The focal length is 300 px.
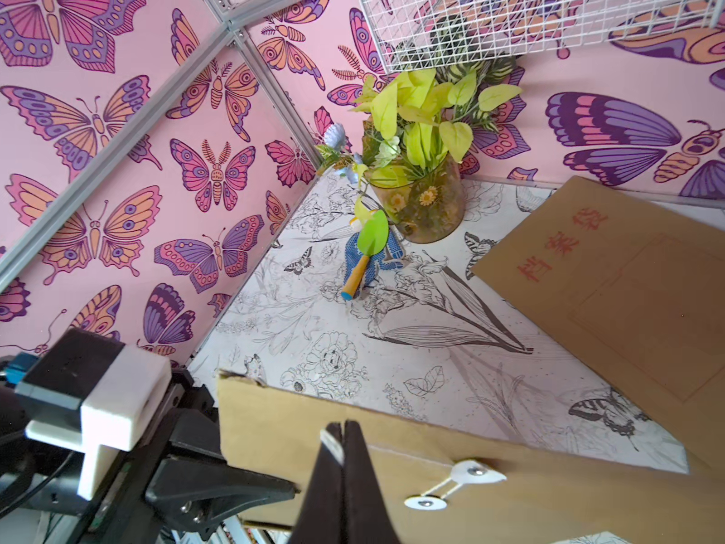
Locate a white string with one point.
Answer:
[446,488]

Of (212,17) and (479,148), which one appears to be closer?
(479,148)

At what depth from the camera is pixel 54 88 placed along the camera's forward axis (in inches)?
19.78

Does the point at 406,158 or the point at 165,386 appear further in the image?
the point at 406,158

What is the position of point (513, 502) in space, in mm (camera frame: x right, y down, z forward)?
(73, 104, 156)

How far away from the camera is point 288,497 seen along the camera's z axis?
186mm

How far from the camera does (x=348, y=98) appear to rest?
69.9 cm

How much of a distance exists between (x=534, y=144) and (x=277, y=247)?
61.9cm

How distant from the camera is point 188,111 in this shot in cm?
67.0

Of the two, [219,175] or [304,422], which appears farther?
[219,175]

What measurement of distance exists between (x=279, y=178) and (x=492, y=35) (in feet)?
2.079

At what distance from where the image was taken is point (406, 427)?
12.4 centimetres

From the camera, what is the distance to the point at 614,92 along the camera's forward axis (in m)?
0.429

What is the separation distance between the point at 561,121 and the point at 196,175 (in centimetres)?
75.2

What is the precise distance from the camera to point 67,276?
0.586 m

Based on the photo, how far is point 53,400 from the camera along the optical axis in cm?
11.0

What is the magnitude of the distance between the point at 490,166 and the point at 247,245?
2.163ft

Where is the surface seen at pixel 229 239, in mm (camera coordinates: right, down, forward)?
(-377, -86, 829)
